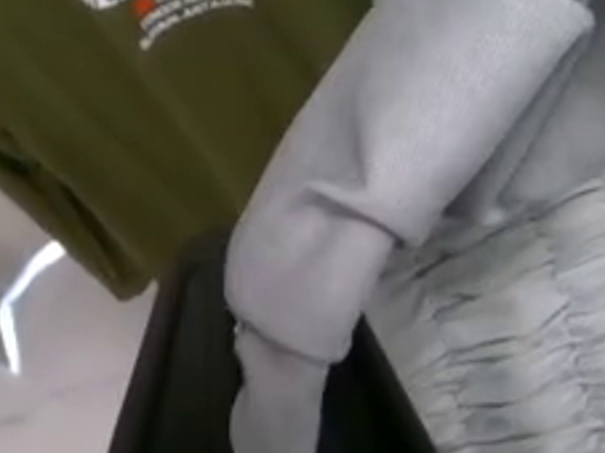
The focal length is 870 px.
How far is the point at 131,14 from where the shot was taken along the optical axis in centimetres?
62.6

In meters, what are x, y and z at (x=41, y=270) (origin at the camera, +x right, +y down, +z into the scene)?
(-0.491, 0.083, 1.582)

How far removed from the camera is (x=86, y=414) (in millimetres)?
1399

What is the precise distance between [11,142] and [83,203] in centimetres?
10.5

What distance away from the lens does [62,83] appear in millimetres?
672

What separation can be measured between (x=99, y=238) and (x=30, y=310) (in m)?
0.766

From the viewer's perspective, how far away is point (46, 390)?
1.450 metres

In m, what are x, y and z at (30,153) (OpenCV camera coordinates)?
(-0.230, -0.062, 0.713)

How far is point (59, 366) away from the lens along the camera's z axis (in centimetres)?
146.3

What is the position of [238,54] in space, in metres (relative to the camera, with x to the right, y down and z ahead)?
(-0.050, -0.131, 0.673)

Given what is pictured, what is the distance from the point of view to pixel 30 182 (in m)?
0.763

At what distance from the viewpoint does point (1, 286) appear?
1527mm

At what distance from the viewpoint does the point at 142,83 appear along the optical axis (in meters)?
0.682

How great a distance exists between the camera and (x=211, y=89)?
70.0 cm

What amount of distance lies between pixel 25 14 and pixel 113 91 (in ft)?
0.332
